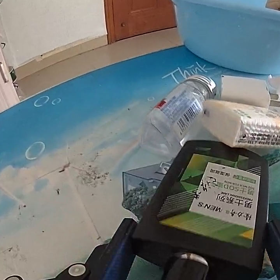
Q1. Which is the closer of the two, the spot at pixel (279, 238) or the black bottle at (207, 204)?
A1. Pretty sure it's the spot at pixel (279, 238).

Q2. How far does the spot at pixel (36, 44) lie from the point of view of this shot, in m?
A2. Approximately 1.392 m.

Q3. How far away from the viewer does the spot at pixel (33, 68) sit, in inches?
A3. I'd say 57.8 in.

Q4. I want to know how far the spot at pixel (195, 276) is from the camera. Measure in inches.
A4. I'd say 3.2 in.

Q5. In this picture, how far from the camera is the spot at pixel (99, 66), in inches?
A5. Approximately 55.7 in.

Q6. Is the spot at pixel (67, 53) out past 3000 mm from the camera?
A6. no

